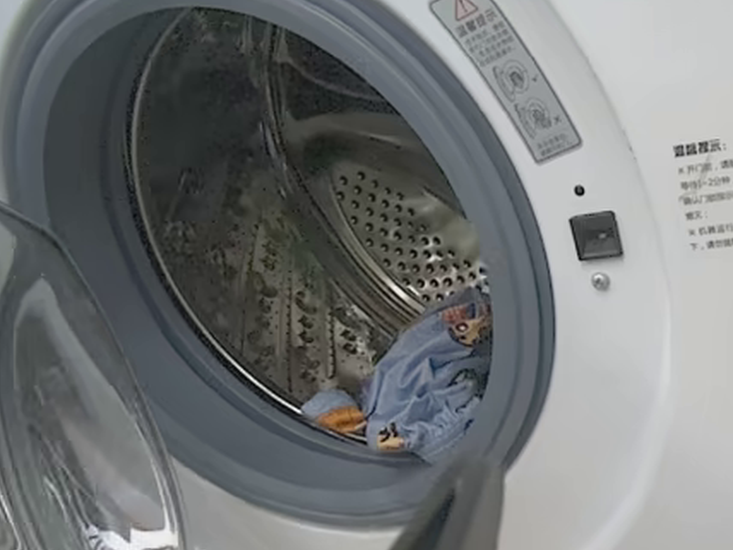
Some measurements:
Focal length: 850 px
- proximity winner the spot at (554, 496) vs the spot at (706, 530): The spot at (706, 530)
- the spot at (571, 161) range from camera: 359 millimetres
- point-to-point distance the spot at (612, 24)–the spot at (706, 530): 234 millimetres
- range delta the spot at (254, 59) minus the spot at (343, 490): 215 millimetres
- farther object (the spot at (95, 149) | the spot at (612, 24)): The spot at (95, 149)
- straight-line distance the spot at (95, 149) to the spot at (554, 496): 324 millimetres
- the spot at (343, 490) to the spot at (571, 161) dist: 264 millimetres
